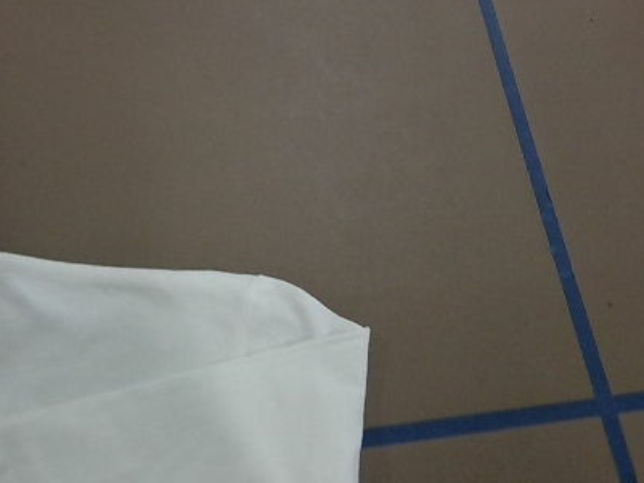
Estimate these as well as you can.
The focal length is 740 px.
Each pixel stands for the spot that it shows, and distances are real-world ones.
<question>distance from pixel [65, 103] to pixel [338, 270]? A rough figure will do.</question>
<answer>about 21cm</answer>
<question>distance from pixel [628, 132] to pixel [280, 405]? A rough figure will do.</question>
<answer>about 30cm</answer>
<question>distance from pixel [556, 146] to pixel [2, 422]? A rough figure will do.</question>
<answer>about 38cm</answer>
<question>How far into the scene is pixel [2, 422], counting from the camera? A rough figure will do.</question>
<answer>about 39cm</answer>
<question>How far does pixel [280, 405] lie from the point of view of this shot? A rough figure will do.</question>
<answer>about 40cm</answer>
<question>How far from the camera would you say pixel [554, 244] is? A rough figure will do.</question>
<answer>about 47cm</answer>
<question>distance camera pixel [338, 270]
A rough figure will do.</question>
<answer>about 45cm</answer>
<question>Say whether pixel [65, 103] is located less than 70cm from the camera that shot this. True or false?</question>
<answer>true</answer>
